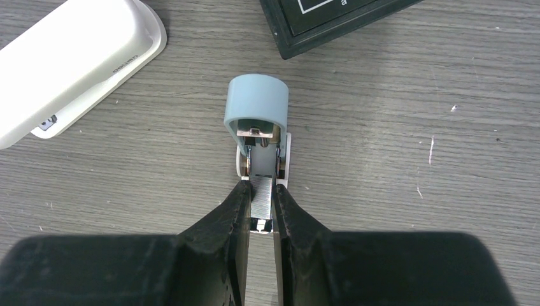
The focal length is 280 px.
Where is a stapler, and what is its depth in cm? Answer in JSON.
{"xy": [72, 58], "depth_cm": 11.8}
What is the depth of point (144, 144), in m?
0.17
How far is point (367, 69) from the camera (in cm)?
14.6
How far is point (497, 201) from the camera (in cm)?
16.0
